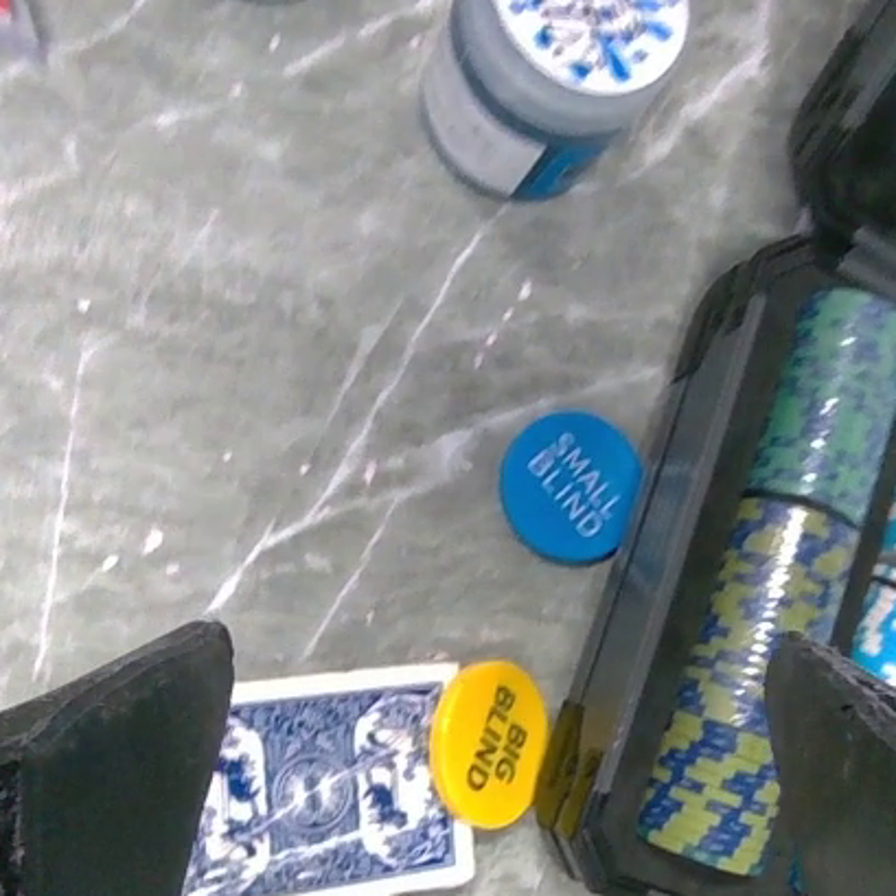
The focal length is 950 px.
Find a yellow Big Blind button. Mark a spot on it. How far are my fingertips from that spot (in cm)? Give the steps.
Where the fingertips would meet: at (493, 643), depth ≈ 14.9 cm
Yellow Big Blind button: at (491, 710), depth ≈ 28.6 cm
Ahead = object depth - fingertip depth = 28.6 - 14.9 = 13.7 cm
Right of the fingertips ≈ -0.6 cm
Down from the fingertips ≈ 3.7 cm
Total distance = sqrt(ahead^2 + right^2 + down^2) = sqrt(13.7^2 + (-0.6)^2 + 3.7^2) = 14.2 cm
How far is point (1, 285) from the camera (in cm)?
26.8
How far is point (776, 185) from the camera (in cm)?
35.8
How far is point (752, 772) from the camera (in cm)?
25.9
